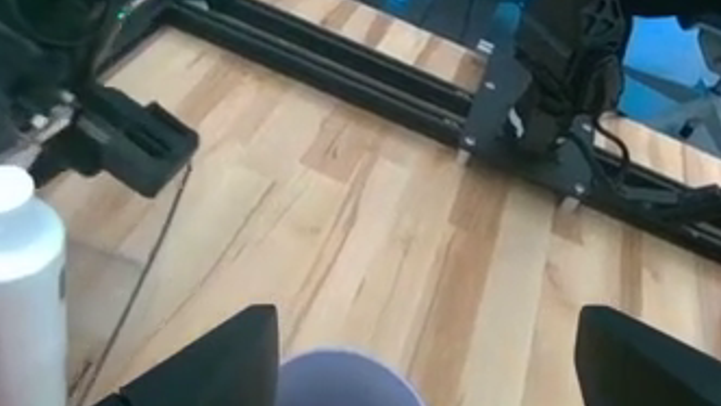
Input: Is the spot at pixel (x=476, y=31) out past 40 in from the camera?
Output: Yes.
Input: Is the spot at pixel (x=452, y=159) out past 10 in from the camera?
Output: Yes.
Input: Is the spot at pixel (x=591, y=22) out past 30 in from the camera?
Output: No.
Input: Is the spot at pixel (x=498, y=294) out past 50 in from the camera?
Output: No.
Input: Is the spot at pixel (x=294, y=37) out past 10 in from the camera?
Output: Yes.
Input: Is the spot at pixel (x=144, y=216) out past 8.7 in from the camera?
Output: Yes.
